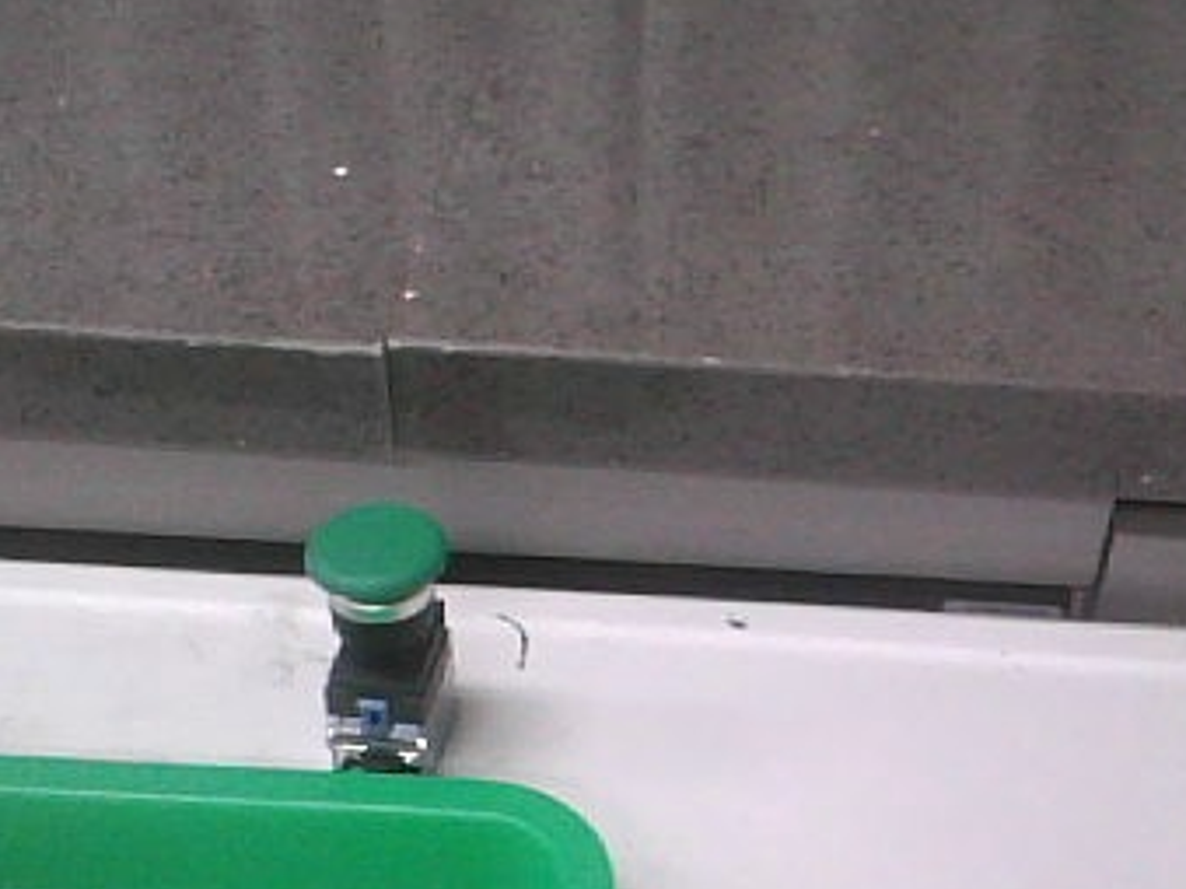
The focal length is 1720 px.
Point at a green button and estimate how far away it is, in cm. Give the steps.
Location: (372, 554)
Opposite edges: (306, 553), (446, 553)
Apparent size = 446 - 306 = 140 px
Real size ≈ 3.7 cm
Distance = focal length × real size / apparent size = 1720 × 3.7 / 140 = 45.5 cm
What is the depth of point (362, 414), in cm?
52.1
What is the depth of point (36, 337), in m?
0.513
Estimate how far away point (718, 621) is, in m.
0.559
